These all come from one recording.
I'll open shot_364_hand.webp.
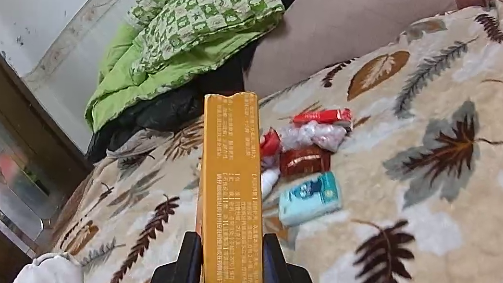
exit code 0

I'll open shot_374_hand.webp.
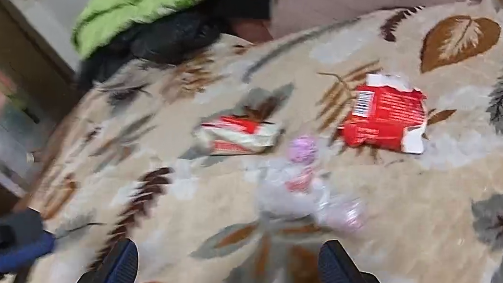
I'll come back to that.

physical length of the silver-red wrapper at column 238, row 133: 105 mm.
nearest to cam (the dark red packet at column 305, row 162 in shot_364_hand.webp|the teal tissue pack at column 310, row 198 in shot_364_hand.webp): The teal tissue pack.
